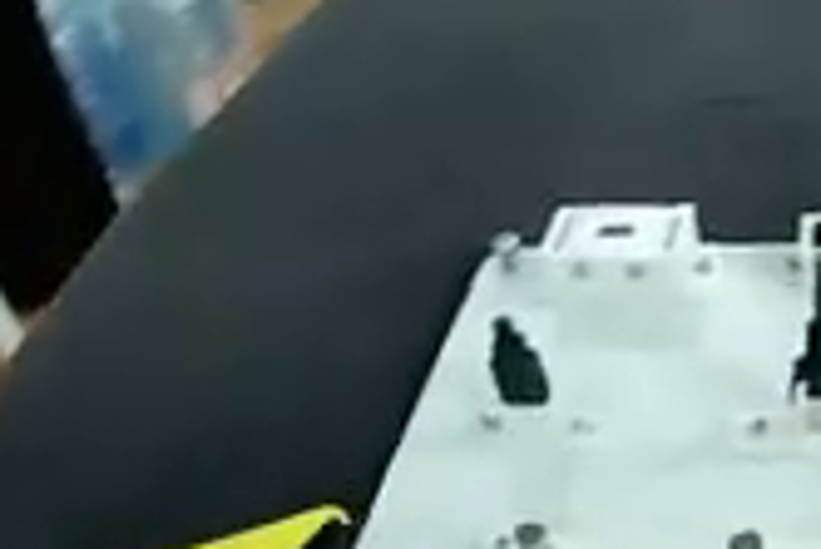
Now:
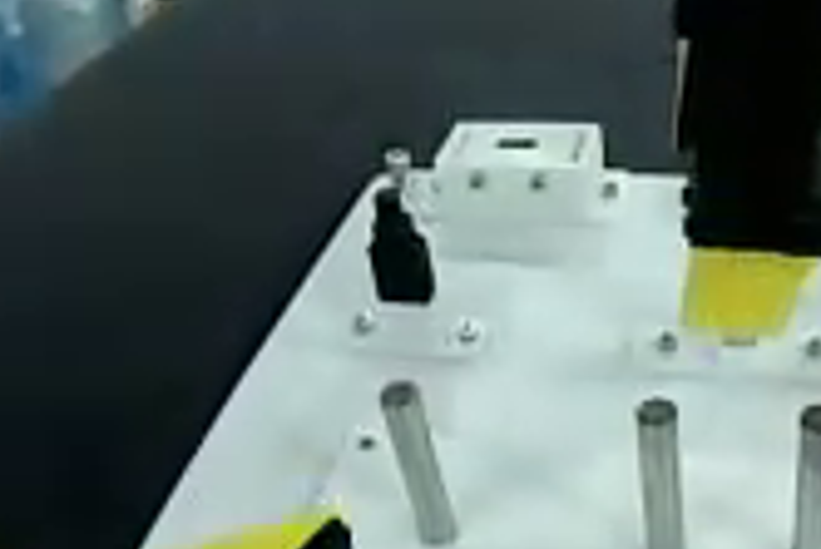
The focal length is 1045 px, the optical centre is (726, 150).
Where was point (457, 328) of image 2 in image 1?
[572, 422]
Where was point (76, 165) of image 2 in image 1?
[203, 245]
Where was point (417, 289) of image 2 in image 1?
[535, 393]
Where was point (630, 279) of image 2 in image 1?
[724, 357]
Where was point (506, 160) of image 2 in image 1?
[607, 250]
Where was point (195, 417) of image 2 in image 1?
[348, 511]
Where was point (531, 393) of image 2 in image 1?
[640, 482]
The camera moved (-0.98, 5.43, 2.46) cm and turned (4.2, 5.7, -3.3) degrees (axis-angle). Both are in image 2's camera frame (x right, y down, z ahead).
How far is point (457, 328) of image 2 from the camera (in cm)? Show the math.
Match in image 1: (572, 422)
Lens distortion: too large to triangulate
Estimated depth ≈ 28.5 cm
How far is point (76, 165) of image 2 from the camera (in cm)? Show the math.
Match in image 1: (203, 245)
Lens distortion: too large to triangulate
Estimated depth ≈ 39.0 cm
